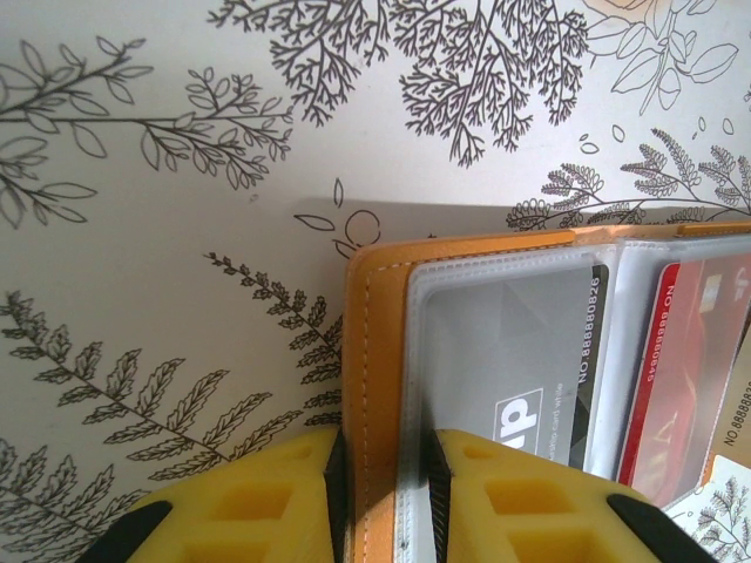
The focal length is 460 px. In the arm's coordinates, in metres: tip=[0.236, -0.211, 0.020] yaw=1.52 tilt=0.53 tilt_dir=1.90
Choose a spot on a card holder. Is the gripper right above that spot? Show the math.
Card holder: pixel (373, 317)
Going straight down, the gripper lands at: (388, 449)
Offset right in the image ≈ -0.005 m
Offset up in the image ≈ 0.031 m
Image right, in the arm's axes = (cos(yaw), sin(yaw)) = (cos(1.52), sin(1.52)) = (0.051, 0.999)
Image up, in the arm's axes = (-sin(yaw), cos(yaw)) = (-0.999, 0.051)
Move = offset right × image right + offset up × image up = -0.005 × (0.051, 0.999) + 0.031 × (-0.999, 0.051) = (-0.031, -0.003) m
Goal = tip + move = (0.236, -0.211) + (-0.031, -0.003) = (0.205, -0.214) m
Length of the move = √((-0.031)² + (-0.003)²) = 0.031 m
Lined up (within 0.02 m)? 0.031 ≥ 0.02, so no
